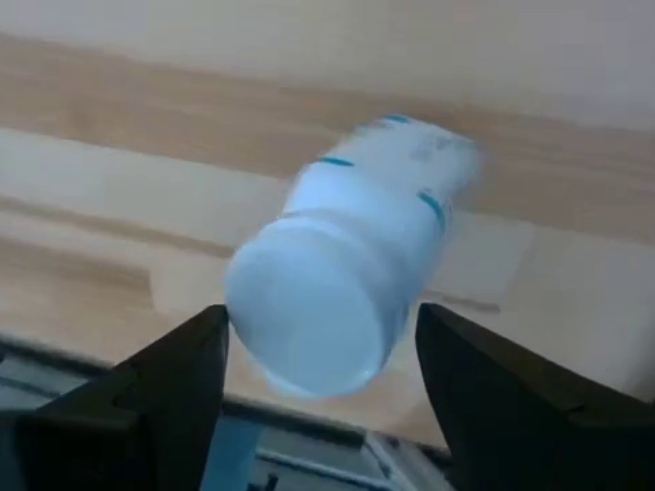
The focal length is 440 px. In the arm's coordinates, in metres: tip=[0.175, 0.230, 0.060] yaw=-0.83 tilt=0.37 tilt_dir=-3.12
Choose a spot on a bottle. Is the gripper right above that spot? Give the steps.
Bottle: pixel (328, 273)
Where the gripper would land: (324, 322)
Error right in the image ≈ 0.001 m
Error up in the image ≈ 0.025 m
Image right, in the arm's axes = (cos(yaw), sin(yaw)) = (cos(-0.83), sin(-0.83)) = (0.675, -0.738)
Image up, in the arm's axes = (-sin(yaw), cos(yaw)) = (0.738, 0.675)
Move = error right × image right + error up × image up = 0.001 × (0.675, -0.738) + 0.025 × (0.738, 0.675) = (0.019, 0.016) m
Goal = tip + move = (0.175, 0.230) + (0.019, 0.016) = (0.194, 0.246) m
Length of the move = √(0.019² + 0.016²) = 0.025 m
Lined up (within 0.02 m)? 0.025 ≥ 0.02, so no
